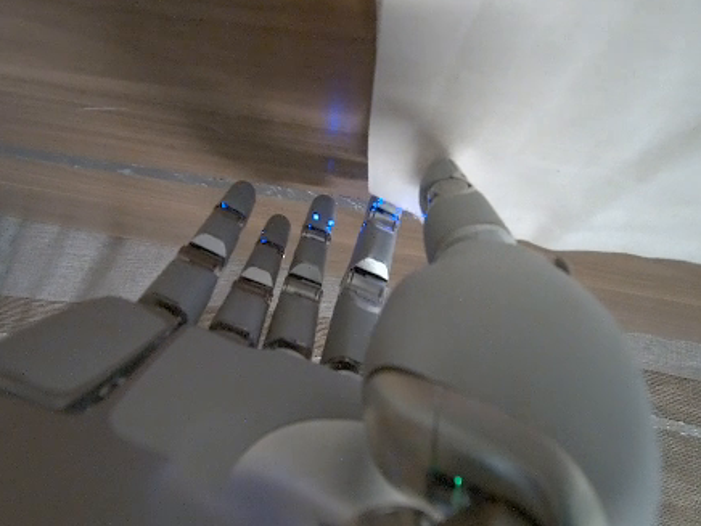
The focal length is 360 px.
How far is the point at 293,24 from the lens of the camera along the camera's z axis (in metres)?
0.100

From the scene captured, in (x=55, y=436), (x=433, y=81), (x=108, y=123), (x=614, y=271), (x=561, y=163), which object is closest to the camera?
(x=55, y=436)

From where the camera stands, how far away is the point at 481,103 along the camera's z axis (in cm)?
11.6

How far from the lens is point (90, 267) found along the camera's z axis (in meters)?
0.491

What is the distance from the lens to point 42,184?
0.971 feet

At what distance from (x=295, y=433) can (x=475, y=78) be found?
10.1 cm

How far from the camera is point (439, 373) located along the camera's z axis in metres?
0.051

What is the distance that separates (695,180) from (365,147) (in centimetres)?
12.3

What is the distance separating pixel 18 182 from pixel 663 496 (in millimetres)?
719

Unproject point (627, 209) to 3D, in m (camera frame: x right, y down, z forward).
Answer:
(0.122, -0.022, 0.166)

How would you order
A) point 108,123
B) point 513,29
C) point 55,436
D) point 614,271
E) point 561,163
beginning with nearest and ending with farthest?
point 55,436, point 513,29, point 561,163, point 108,123, point 614,271

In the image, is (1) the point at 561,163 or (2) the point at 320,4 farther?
(1) the point at 561,163

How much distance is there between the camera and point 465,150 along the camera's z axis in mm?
141

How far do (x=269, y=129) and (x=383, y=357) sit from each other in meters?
0.126

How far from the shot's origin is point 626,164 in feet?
0.447

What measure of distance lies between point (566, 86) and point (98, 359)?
0.131 metres

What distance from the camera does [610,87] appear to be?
0.104 metres

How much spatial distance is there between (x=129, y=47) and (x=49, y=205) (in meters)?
0.360

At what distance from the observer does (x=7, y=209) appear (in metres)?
0.449

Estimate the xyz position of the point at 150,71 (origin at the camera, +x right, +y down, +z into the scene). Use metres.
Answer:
(-0.075, -0.066, 0.130)

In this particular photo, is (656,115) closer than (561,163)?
Yes

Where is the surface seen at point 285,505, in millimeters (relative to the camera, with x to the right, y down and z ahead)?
(-10, 34, 53)
